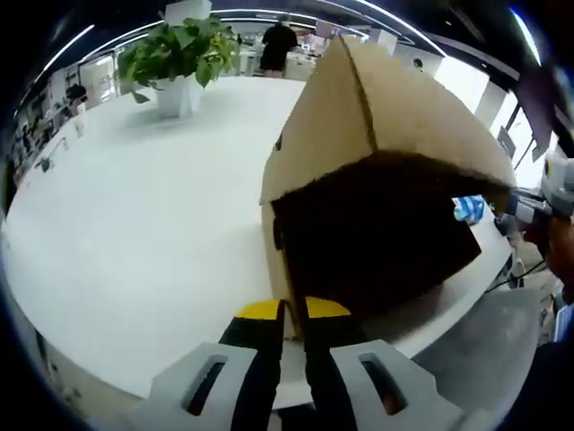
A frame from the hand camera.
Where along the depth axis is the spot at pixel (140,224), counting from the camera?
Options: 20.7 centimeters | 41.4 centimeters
20.7 centimeters
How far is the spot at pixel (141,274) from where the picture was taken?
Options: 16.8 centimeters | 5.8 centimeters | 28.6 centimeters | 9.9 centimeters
16.8 centimeters
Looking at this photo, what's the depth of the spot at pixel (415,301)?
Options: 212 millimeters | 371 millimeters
212 millimeters
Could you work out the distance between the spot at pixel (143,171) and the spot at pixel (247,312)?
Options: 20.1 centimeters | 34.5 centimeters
34.5 centimeters
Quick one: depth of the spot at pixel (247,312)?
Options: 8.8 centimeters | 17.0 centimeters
8.8 centimeters
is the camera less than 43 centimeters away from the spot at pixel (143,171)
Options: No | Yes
Yes
